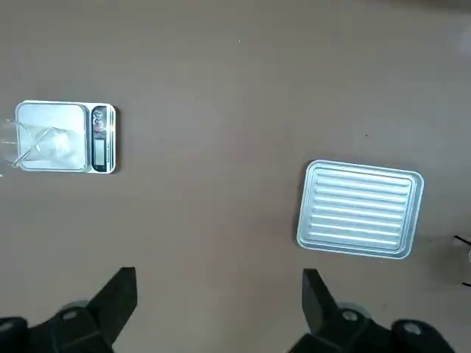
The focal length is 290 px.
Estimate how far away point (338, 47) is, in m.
0.596
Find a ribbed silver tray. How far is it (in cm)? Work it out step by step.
Pixel: (360, 209)
Edge pixels: (301, 202), (417, 217)
Apparent span = √((417 − 301)² + (217 − 202)²) = 117 px
Real span ≈ 25.8 cm
Depth = focal length × real span ÷ apparent span = 290 × 25.8 ÷ 117 = 63.9 cm
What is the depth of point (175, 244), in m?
0.649
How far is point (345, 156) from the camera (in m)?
0.621
